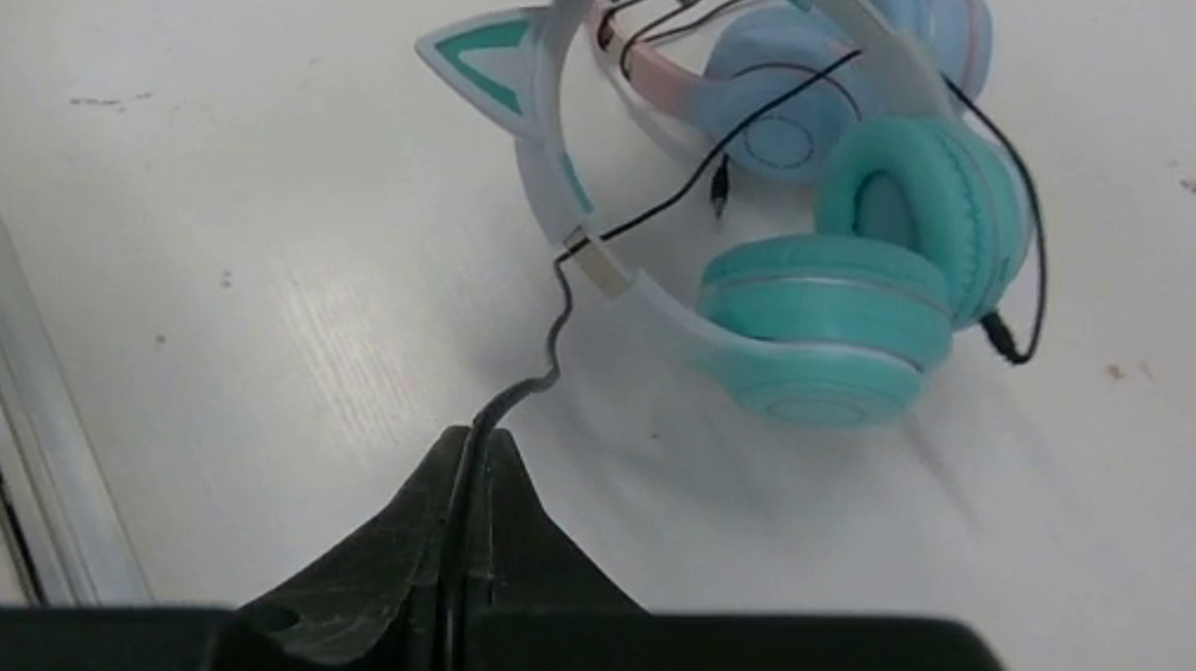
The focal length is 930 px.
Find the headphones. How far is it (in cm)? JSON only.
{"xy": [825, 326], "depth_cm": 30.5}
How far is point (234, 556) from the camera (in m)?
0.38
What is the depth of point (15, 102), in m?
0.47
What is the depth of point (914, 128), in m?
0.34
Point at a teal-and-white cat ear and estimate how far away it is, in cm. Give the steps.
Pixel: (479, 55)
Edges: (428, 65), (533, 73)
Apparent size = sqrt((533 - 428)^2 + (73 - 65)^2) = 105 px
Actual size ≈ 3.5 cm
Depth = focal length * actual size / apparent size = 930 * 3.5 / 105 = 31.0 cm
